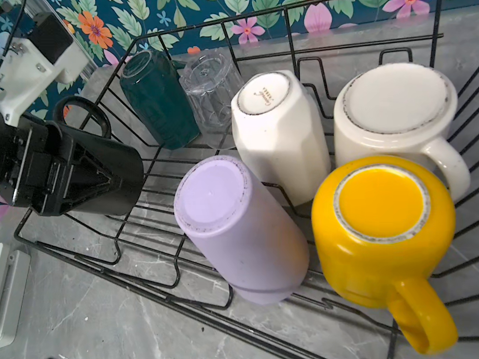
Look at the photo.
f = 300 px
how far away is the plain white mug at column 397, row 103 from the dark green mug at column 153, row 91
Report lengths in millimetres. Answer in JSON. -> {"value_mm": 262}
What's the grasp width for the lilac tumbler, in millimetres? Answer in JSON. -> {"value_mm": 63}
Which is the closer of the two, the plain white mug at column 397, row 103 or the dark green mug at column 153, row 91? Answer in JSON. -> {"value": "plain white mug"}
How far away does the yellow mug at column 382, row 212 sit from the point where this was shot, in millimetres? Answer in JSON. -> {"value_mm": 179}
